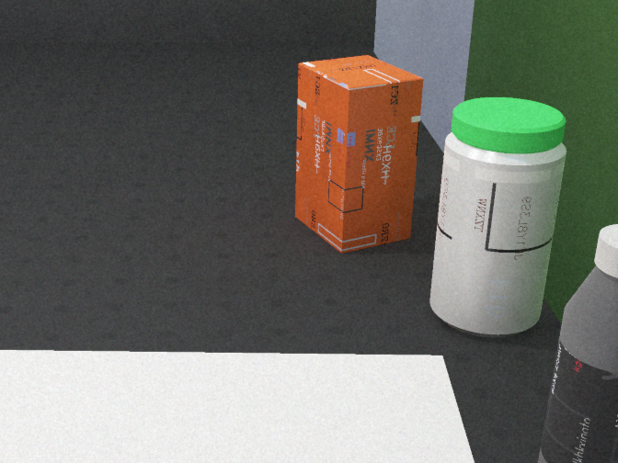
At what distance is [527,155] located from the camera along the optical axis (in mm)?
501

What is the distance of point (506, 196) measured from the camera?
50.7 cm

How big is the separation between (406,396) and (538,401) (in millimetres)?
73

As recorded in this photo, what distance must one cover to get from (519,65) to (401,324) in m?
0.64

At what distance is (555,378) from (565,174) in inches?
23.44

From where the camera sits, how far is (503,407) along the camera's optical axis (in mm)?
488

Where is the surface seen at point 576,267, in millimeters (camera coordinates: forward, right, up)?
(943, 281, -38)

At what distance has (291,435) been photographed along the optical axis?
45.7 cm

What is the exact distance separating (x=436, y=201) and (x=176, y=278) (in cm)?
24.8

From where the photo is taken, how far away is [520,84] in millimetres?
1101

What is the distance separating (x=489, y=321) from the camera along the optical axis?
0.54 metres

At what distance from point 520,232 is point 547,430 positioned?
13.4cm

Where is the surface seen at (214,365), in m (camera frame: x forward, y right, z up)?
(0.514, -0.055, -0.078)

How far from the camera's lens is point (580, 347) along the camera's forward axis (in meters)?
0.39

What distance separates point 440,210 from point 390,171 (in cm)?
10.5

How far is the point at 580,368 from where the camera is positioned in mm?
391

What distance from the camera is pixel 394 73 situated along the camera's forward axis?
635 mm

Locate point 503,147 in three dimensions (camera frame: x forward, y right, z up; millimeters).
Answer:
(498, 108, 47)
